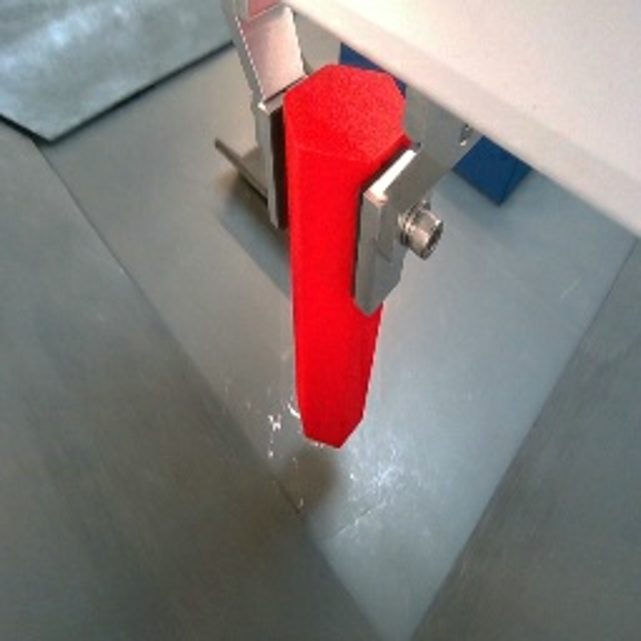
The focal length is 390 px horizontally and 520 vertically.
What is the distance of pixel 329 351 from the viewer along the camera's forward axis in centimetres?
16.8

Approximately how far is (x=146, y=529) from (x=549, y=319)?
1.077 ft

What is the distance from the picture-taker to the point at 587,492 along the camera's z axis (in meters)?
0.224

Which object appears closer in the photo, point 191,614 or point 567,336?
point 191,614

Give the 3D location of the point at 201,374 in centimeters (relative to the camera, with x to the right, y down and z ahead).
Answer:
(-8.7, 3.2, 30.4)

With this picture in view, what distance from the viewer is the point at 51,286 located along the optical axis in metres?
0.266

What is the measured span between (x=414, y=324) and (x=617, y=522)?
0.541 ft

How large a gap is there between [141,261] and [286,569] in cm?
24.3

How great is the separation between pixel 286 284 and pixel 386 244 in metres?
0.235

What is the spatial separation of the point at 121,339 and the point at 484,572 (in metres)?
0.257

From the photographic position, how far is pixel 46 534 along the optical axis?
0.158m

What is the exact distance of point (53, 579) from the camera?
14.9 cm

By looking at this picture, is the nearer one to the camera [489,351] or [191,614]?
[191,614]

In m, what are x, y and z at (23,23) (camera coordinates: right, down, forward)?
(-0.303, -0.233, 0.406)

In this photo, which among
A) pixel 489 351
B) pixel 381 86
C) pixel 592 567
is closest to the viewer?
pixel 381 86

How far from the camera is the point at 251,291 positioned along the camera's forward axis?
34.0 centimetres

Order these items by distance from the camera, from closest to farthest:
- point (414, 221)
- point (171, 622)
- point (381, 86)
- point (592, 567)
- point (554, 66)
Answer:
point (554, 66)
point (414, 221)
point (381, 86)
point (171, 622)
point (592, 567)

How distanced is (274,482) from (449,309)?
0.184 meters

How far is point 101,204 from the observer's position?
38.3cm

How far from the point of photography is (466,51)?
0.069m

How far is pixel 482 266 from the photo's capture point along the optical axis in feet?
1.174

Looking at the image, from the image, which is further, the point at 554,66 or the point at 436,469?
the point at 436,469

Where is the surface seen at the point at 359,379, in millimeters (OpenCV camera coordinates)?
(22, 21, 183)
